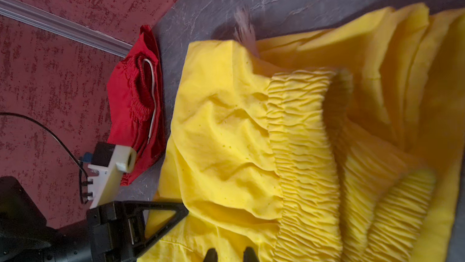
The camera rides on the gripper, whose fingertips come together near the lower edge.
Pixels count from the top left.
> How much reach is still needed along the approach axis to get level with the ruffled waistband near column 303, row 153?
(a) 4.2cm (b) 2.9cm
a
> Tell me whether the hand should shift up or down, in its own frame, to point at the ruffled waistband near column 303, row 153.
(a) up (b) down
a
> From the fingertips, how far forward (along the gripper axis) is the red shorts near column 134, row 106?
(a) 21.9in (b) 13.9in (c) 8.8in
b
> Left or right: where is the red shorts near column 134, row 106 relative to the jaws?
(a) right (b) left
b
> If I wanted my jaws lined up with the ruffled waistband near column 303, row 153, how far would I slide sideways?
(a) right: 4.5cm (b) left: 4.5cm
a
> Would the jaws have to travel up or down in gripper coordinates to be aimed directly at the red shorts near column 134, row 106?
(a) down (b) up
a
